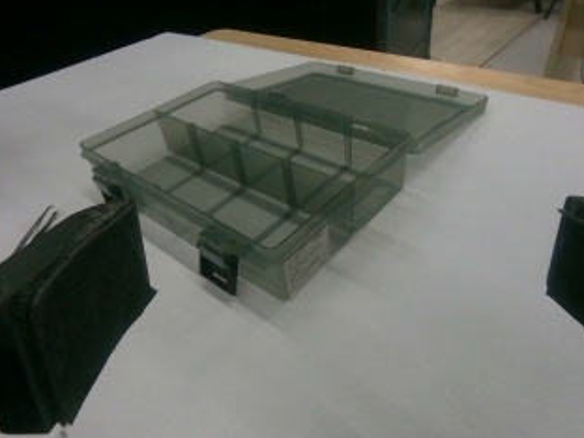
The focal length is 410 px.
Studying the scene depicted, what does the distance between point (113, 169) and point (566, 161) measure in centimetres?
31.4

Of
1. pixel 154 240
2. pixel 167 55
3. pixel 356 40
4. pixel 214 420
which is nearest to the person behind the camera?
pixel 214 420

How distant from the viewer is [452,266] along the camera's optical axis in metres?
0.221

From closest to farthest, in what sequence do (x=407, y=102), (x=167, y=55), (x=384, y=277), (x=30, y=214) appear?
(x=384, y=277)
(x=30, y=214)
(x=407, y=102)
(x=167, y=55)

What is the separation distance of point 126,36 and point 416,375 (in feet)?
3.036

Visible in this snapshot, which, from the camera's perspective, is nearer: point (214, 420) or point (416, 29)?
point (214, 420)

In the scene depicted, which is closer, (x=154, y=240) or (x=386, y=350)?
(x=386, y=350)

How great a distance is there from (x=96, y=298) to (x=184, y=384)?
0.132 m

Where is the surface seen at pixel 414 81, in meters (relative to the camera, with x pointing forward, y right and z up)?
(0.398, 0.123, 0.137)

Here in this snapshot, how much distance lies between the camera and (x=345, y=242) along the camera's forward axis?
24.2 cm

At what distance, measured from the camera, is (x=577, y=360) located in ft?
0.553

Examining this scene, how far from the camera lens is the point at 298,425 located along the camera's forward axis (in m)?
0.165

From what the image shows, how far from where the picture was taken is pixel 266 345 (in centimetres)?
19.8

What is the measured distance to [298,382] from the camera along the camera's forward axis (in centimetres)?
18.0

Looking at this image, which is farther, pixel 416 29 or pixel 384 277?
pixel 416 29

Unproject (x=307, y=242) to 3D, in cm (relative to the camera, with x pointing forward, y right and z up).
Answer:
(20.7, 0.8, -1.2)

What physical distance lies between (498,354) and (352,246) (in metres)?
0.098

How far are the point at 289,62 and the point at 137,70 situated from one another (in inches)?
8.10

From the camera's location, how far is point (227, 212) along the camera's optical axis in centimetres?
28.2

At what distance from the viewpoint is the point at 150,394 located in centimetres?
18.6

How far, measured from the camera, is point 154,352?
20.3cm

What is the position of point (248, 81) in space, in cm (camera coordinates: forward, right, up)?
(41.5, -4.4, 13.9)

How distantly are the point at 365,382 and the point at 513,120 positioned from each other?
0.878 feet
